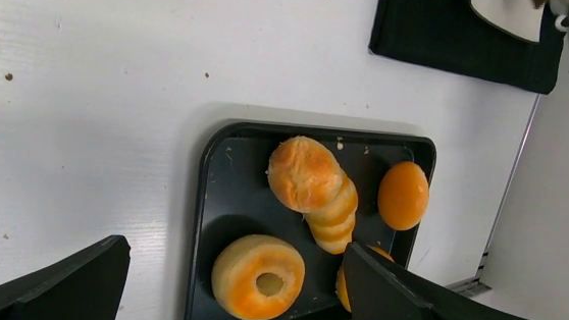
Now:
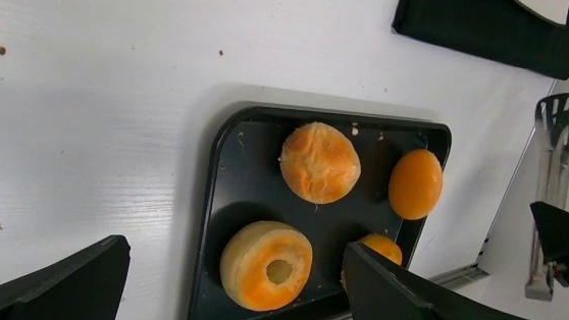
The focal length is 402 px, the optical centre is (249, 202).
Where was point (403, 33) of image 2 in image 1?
[379, 53]
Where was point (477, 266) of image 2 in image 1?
[479, 280]
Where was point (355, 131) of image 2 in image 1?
[340, 146]
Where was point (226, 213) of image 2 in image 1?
[217, 226]
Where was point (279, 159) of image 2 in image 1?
[267, 172]
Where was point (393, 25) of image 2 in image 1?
[369, 47]
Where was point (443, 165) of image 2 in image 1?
[429, 177]
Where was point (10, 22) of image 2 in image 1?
[16, 52]
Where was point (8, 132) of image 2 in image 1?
[14, 149]
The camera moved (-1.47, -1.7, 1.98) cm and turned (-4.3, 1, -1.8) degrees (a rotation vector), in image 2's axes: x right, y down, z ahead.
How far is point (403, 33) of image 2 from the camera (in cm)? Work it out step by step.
Same point in image 1: (379, 53)
Lens distortion: small
With the camera's turn undone = (379, 53) rotated by (4.3, -1, 1.8) degrees = (380, 23)
Parallax in x = 380 - 403 = -23 px
Pixels from centre = 380 - 249 = 131 px
Depth = (focal length * move right - pixels from centre * move ahead) / parallax = (402 * (-1.47) - 131 * 1.98) / (-23) = (-590.94 - 259.38) / (-23) = -850.32 / (-23) = 37.0 cm
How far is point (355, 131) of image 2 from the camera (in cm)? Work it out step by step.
Same point in image 1: (340, 146)
Lens distortion: small
With the camera's turn undone = (340, 146) rotated by (4.3, -1, 1.8) degrees = (336, 118)
Parallax in x = 336 - 355 = -19 px
Pixels from centre = 336 - 249 = 87 px
Depth = (focal length * move right - pixels from centre * move ahead) / parallax = (402 * (-1.47) - 87 * 1.98) / (-19) = (-590.94 - 172.26) / (-19) = -763.2 / (-19) = 40.2 cm
